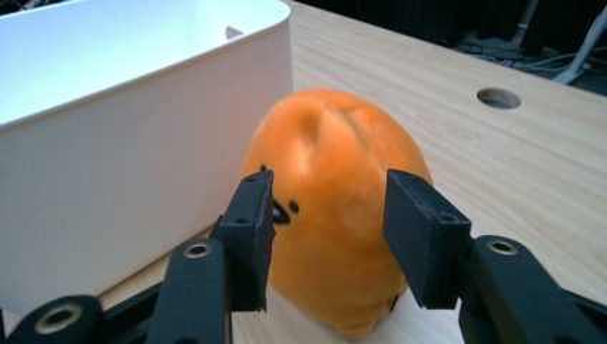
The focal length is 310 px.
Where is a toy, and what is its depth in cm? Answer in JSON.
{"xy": [337, 215], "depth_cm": 12.7}
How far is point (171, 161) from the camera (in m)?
0.20
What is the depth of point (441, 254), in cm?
7.2
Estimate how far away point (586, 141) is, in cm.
32.1
